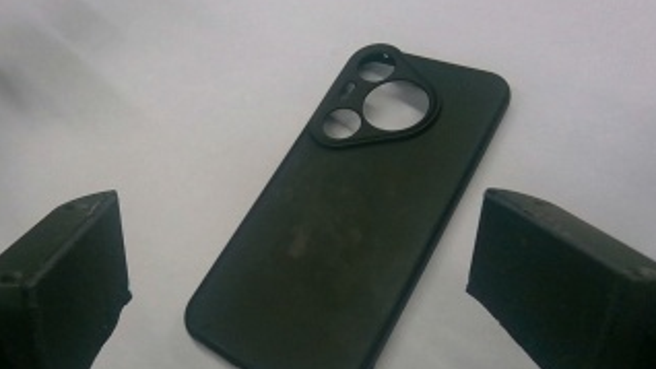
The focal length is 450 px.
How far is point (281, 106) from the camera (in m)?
0.231
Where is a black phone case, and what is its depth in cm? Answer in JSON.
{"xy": [353, 229], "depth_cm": 17.8}
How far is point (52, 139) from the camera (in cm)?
27.5
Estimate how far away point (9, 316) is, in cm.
6.8
